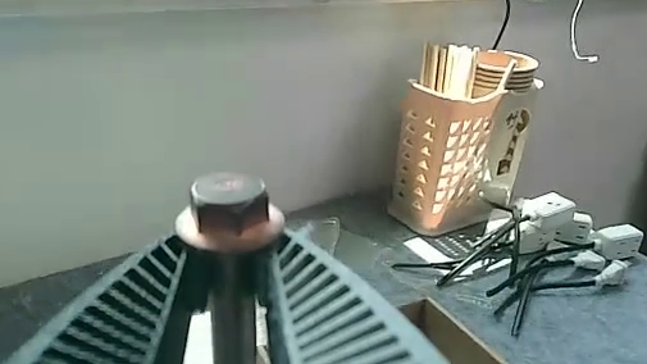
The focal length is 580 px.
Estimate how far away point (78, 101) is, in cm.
48.2
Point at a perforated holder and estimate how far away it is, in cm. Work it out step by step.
Location: (446, 131)
Edges: (399, 154), (484, 165)
Apparent size = sqrt((484 - 399)**2 + (165 - 154)**2) = 86 px
Actual size ~ 9.1 cm
Depth = focal length * actual size / apparent size = 580 * 9.1 / 86 = 61.4 cm
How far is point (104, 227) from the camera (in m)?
0.538
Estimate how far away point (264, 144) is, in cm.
60.6
